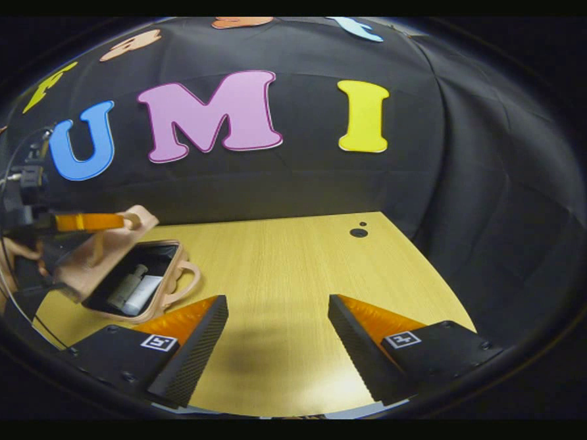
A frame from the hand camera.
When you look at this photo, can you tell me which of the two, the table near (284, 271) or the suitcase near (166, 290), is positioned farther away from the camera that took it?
the table
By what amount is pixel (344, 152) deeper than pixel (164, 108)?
roughly 0.190 m
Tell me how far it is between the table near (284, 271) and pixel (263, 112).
roughly 0.454 m
